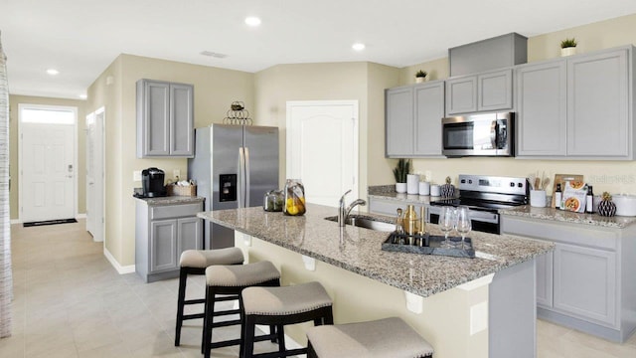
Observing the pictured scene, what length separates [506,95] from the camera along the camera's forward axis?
389 centimetres

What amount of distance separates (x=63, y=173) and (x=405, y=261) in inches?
339

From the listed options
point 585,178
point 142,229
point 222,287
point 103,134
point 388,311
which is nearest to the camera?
point 388,311

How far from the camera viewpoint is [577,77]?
11.1 ft

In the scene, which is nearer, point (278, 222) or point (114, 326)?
point (278, 222)

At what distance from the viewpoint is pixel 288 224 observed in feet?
8.57

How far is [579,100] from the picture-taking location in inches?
133

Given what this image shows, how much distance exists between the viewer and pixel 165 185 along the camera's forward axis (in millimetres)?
4910

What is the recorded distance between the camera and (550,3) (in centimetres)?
313

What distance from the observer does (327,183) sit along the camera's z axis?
5.09 m

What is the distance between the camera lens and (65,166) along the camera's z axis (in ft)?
27.0

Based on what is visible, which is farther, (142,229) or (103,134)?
(103,134)

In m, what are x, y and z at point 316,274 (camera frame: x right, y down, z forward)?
(-0.01, 0.59, 2.50)

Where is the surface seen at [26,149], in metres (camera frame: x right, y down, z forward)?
(-5.66, -0.57, 7.84)

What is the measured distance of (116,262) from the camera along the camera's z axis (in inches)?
193

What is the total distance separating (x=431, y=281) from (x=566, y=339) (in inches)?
91.3

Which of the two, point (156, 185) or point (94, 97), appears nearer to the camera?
point (156, 185)

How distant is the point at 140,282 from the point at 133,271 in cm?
47

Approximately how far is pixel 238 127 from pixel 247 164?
1.43 ft

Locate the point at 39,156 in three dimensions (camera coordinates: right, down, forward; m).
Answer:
(-5.51, -0.44, 7.98)

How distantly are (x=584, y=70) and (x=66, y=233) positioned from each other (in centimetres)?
772

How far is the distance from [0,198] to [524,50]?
15.6ft

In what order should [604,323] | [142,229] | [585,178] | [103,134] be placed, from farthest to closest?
[103,134] → [142,229] → [585,178] → [604,323]
